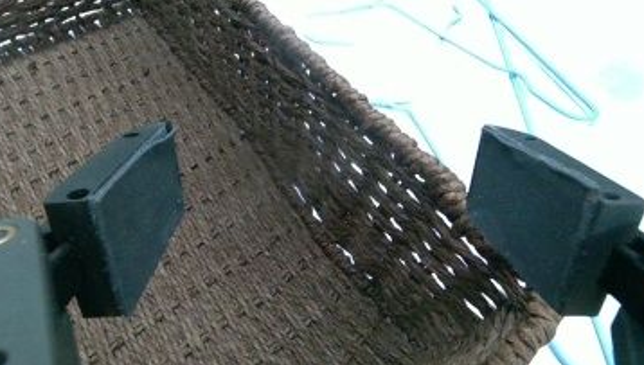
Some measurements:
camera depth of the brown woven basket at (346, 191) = 0.19 m
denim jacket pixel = can't see any denim jacket
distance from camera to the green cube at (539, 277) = can't see any green cube
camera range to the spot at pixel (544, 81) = 0.36 m
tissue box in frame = 0
